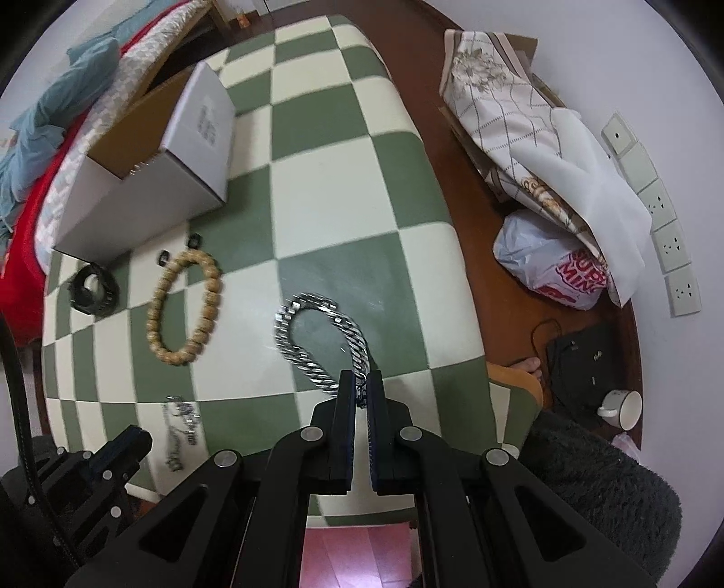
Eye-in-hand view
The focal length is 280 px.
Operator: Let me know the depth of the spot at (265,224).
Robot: 173 millimetres
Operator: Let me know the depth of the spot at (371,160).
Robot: 171 millimetres
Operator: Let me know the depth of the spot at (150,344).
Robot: 165 millimetres
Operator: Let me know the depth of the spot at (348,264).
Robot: 160 millimetres
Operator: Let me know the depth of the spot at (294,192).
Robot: 174 millimetres
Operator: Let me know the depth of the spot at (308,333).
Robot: 157 millimetres
